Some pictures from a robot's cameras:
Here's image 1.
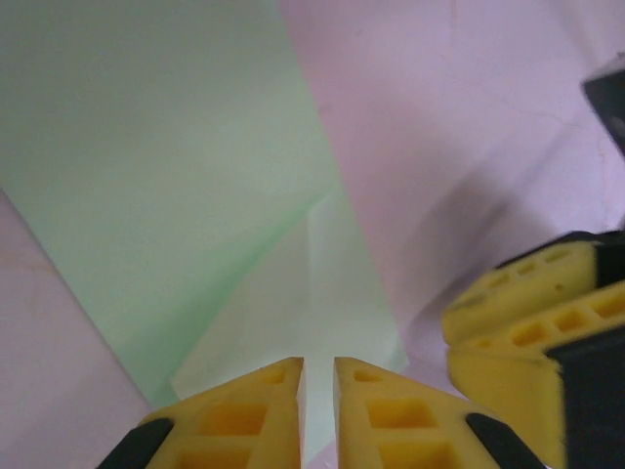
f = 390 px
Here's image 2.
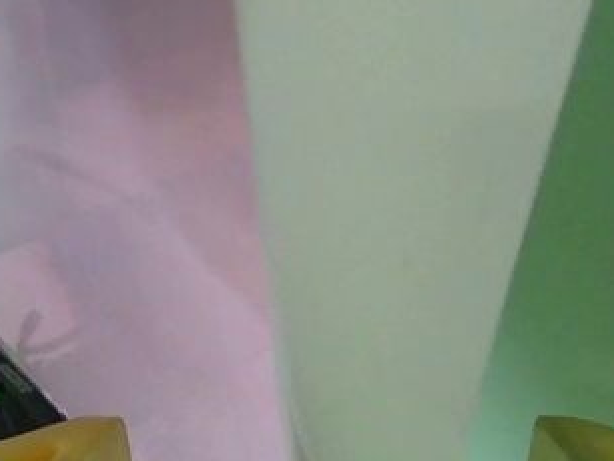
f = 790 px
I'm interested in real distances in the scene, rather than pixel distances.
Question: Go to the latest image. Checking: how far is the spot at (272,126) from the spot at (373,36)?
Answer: 37 millimetres

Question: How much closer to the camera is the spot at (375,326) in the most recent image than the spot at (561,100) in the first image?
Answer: 109 millimetres

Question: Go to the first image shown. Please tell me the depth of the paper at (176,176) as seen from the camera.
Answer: 120 millimetres

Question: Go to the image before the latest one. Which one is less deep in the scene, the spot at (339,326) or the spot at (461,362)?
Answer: the spot at (461,362)

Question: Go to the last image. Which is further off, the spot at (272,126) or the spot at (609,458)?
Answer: the spot at (272,126)

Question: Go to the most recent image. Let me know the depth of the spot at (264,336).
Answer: 189 millimetres

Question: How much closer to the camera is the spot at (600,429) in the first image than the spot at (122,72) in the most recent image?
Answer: 94 millimetres

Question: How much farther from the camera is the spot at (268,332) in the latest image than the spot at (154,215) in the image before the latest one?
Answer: 69 millimetres

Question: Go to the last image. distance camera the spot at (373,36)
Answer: 118 millimetres

